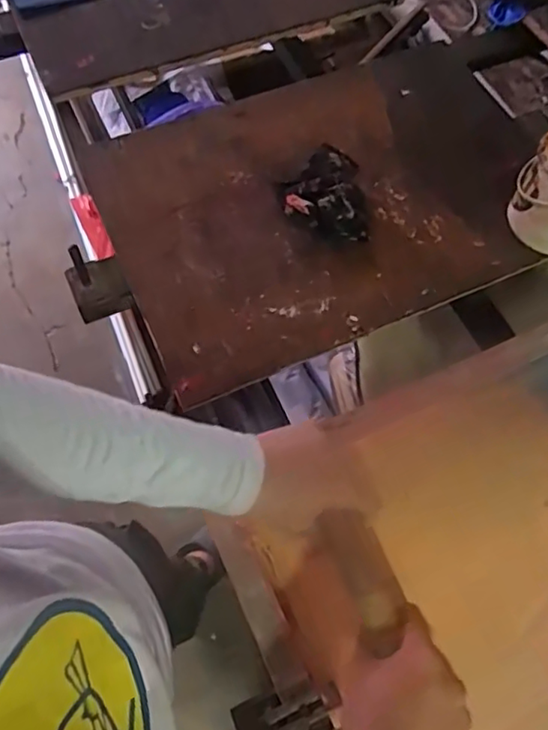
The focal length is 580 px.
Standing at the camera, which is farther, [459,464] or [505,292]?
[505,292]

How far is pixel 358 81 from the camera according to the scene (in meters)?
0.86

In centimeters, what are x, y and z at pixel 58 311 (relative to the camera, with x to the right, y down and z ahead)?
(-63.8, -16.2, 167.0)

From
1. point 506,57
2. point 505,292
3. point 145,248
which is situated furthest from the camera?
point 505,292

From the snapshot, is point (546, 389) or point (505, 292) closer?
point (546, 389)

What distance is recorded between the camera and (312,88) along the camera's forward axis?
847 millimetres

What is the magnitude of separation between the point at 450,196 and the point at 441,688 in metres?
0.59

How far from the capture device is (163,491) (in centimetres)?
44.1

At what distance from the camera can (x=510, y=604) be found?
0.59 metres

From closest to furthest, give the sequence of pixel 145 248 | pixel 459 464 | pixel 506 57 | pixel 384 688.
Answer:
pixel 384 688
pixel 459 464
pixel 145 248
pixel 506 57

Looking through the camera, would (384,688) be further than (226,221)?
No

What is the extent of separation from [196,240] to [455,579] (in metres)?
0.47

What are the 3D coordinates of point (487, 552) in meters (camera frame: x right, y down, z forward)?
(0.208, 0.181, 0.603)

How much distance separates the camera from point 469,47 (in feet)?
3.53

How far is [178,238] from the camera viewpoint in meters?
0.73

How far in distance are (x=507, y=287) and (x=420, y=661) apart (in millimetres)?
1347

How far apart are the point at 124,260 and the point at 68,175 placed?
50.09 inches

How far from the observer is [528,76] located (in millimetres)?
2468

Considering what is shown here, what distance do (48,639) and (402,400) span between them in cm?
41.2

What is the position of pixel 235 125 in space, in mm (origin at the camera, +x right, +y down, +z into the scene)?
(-55, -341, 797)

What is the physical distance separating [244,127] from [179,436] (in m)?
0.52

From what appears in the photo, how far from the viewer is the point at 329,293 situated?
706mm

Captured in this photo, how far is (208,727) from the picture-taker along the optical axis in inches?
49.96
